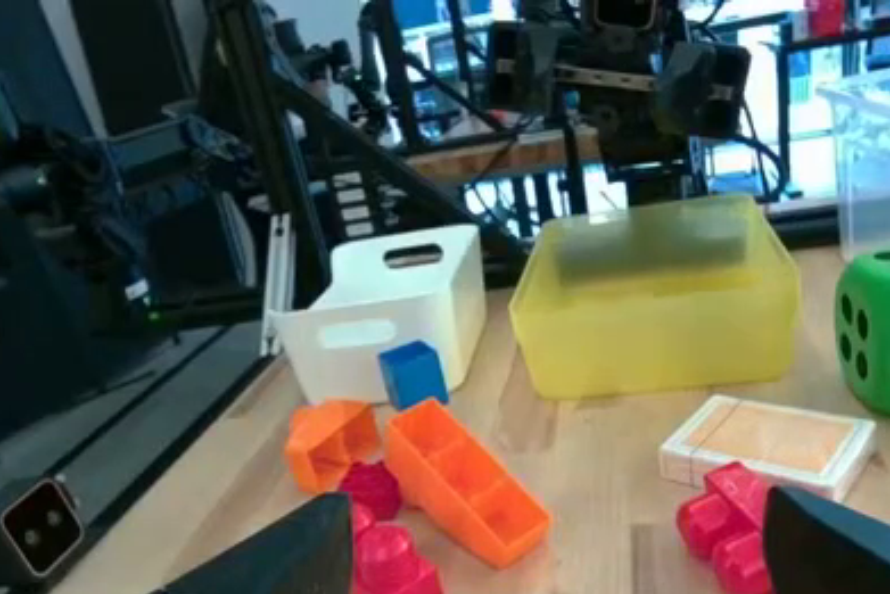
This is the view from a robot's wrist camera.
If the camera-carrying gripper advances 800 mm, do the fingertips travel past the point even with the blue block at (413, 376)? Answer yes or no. Yes.
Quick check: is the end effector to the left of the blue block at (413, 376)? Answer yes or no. No.
